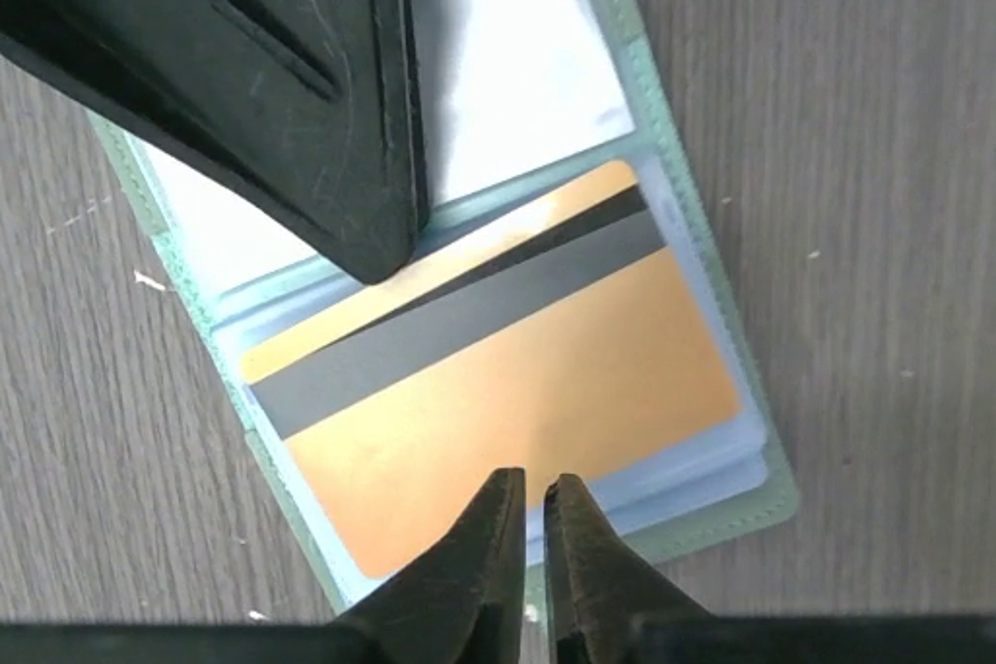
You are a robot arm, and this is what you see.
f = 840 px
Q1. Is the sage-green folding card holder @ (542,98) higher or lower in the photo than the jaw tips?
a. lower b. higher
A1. b

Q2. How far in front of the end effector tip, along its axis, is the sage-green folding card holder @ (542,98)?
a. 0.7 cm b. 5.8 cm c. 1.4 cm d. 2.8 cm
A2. b

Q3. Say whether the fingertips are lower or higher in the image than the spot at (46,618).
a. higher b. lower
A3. a

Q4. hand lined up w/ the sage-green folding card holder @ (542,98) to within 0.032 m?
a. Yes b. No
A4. b

